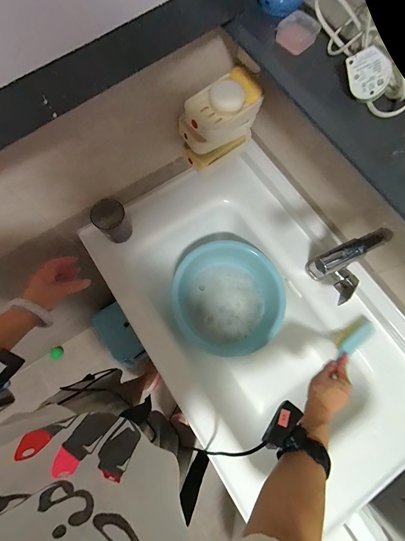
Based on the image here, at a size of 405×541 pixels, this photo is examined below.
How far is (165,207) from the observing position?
679 millimetres

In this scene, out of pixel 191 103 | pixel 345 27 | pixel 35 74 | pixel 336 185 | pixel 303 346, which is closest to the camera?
pixel 35 74

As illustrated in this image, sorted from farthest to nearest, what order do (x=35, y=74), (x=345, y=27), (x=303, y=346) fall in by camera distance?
(x=303, y=346) > (x=345, y=27) > (x=35, y=74)

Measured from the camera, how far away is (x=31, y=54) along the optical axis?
237 mm

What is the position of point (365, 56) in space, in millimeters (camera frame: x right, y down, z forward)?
(194, -254, 307)

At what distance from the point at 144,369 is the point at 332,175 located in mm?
1079

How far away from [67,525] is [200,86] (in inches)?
24.94

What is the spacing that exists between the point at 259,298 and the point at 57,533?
597 millimetres

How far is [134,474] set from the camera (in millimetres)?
331

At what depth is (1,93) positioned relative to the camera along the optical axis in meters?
0.26

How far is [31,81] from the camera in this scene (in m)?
0.27

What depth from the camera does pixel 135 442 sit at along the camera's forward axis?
38.5 cm

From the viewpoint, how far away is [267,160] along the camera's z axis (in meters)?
0.61

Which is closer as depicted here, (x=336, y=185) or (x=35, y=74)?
(x=35, y=74)

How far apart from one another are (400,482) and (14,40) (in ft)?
3.64

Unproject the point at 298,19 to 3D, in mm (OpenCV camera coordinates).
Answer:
(129, -338, 349)

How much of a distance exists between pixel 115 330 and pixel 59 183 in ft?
2.29

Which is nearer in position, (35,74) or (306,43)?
(35,74)

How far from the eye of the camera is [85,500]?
244 mm

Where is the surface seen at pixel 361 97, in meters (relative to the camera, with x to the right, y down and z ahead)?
(0.195, -0.212, 0.317)

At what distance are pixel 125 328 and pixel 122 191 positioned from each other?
609mm

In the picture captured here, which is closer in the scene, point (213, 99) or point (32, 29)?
point (32, 29)

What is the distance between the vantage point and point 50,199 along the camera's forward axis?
1.624ft
